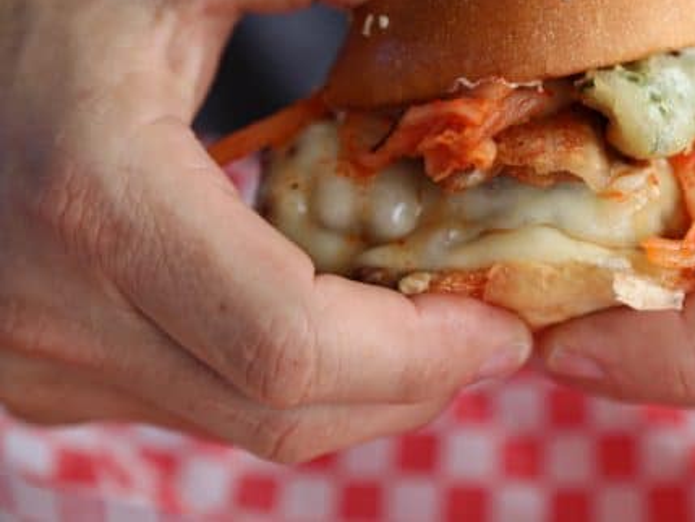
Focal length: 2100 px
[request] How far off is the toasted bun at pixel (538,21) from whoever took this picture?
[reply] 39.9cm
[request] Say the depth of the melted cheese at pixel (457,219).
[reply] 42.3cm
[request] How far is the bottom bun at pixel (582,286) from where the picture was taken?
[reply] 41.5cm
[request] Where along the depth axis is the spot at pixel (72,219), counting from the camera?
[reply] 40.6cm
